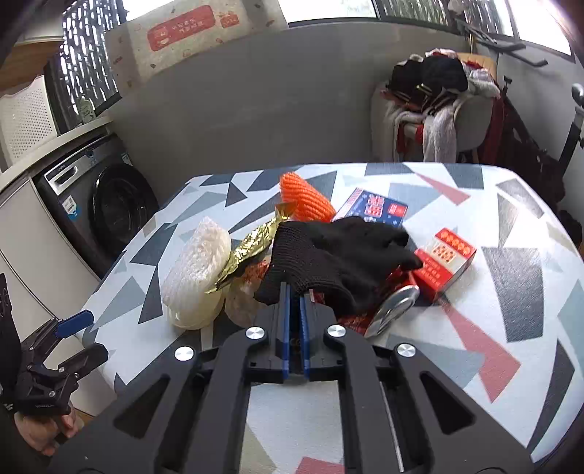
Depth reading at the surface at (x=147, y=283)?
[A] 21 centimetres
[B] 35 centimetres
B
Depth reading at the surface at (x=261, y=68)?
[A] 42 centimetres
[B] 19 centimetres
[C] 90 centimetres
C
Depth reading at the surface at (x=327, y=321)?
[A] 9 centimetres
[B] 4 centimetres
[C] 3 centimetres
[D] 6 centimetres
A
